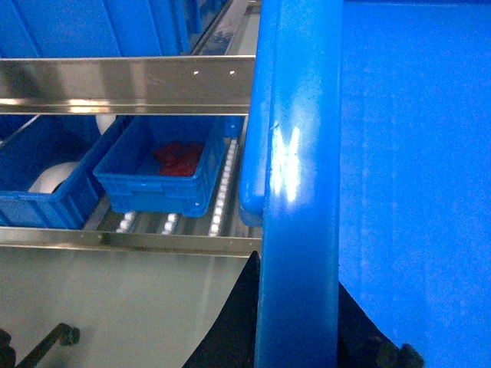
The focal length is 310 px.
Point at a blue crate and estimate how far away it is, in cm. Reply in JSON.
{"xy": [128, 156], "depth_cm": 106.3}
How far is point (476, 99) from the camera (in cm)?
24.4
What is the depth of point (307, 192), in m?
0.065
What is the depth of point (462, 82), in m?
0.246
